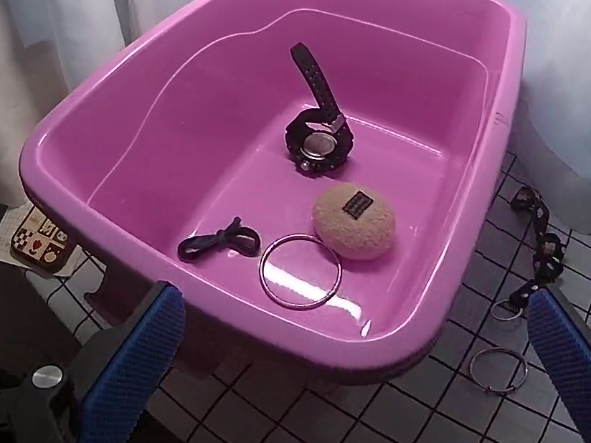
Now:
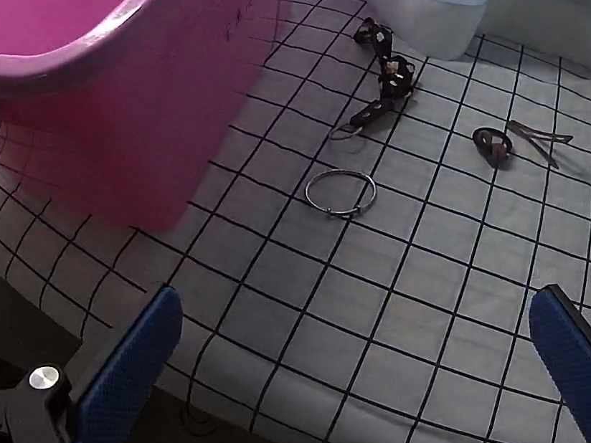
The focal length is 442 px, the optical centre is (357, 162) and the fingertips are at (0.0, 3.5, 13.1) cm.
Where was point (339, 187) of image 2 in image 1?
[497, 364]
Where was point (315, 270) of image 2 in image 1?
[473, 441]
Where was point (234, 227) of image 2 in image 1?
[405, 397]
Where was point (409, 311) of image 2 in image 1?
out of view
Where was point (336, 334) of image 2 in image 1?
out of view
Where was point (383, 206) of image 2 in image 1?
[531, 385]
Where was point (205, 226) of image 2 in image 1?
[377, 393]
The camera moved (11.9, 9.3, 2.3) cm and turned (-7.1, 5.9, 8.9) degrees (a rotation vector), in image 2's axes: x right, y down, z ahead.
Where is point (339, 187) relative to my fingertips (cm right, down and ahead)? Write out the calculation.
Same point in image 1: (497, 364)
Lens distortion: too large to triangulate
Depth ≈ 34.0 cm
Right of the camera = (x - centre x) × depth / focal length = (339 - 357) × 34.0 / 442 = -1.4 cm
Down from the camera = (y - centre y) × depth / focal length = (187 - 162) × 34.0 / 442 = 1.9 cm
From the fingertips = (right, down, depth) - fingertips = (-1.4, 1.9, 34.0) - (0.0, 3.5, 13.1) = (-1.4, -1.6, 20.9) cm
Would closing now pinch that exact spot? no
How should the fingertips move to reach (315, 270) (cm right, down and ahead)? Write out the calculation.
Same point in image 1: (473, 441)
Lens distortion: too large to triangulate
Depth ≈ 29.8 cm
Right of the camera = (x - centre x) × depth / focal length = (315 - 357) × 29.8 / 442 = -2.8 cm
Down from the camera = (y - centre y) × depth / focal length = (270 - 162) × 29.8 / 442 = 7.3 cm
From the fingertips = (right, down, depth) - fingertips = (-2.8, 7.3, 29.8) - (0.0, 3.5, 13.1) = (-2.8, 3.8, 16.7) cm
Would closing now pinch that exact spot? no
